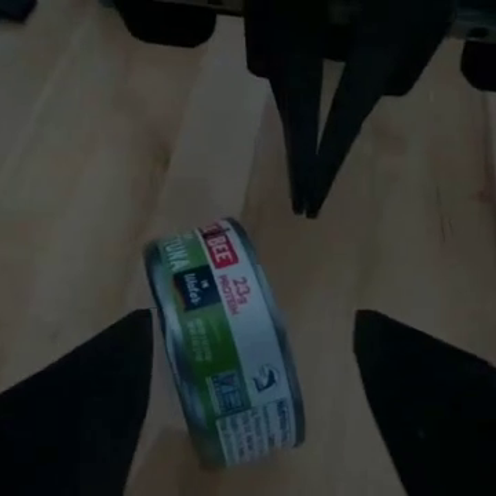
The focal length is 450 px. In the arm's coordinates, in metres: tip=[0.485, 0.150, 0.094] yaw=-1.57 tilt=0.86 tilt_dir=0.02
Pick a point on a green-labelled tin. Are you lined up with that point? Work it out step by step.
Green-labelled tin: at (229, 353)
Going straight down, the gripper lands at: (254, 344)
Error right in the image: about -0.007 m
Error up in the image: about -0.003 m
Image right, in the arm's axes = (cos(yaw), sin(yaw)) = (cos(-1.57), sin(-1.57)) = (0.001, -1.000)
Image up, in the arm's axes = (-sin(yaw), cos(yaw)) = (1.000, 0.001)
Move = error right * image right + error up * image up = -0.007 * (0.001, -1.000) + (-0.003) * (1.000, 0.001) = (-0.003, 0.007) m
Goal = tip + move = (0.485, 0.150) + (-0.003, 0.007) = (0.482, 0.157) m
Length of the move = sqrt((-0.003)^2 + 0.007^2) = 0.008 m
Lined up (within 0.02 m)? 0.008 < 0.02, so yes
